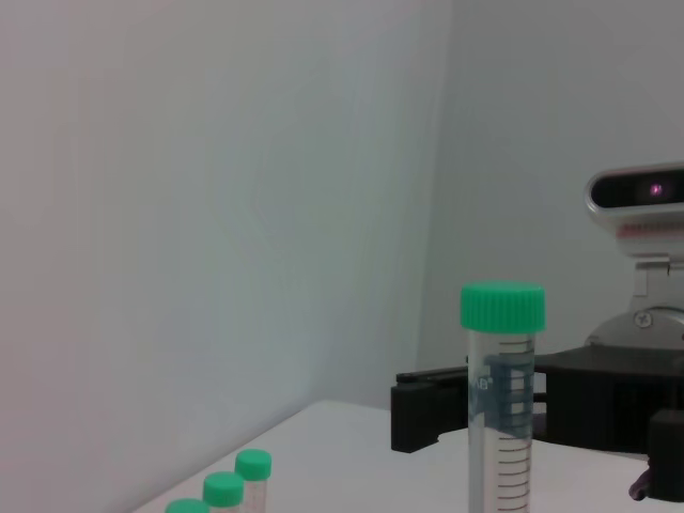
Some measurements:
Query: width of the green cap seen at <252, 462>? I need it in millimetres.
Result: 20 mm
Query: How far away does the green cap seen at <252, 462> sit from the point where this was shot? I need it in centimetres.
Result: 36.9 cm
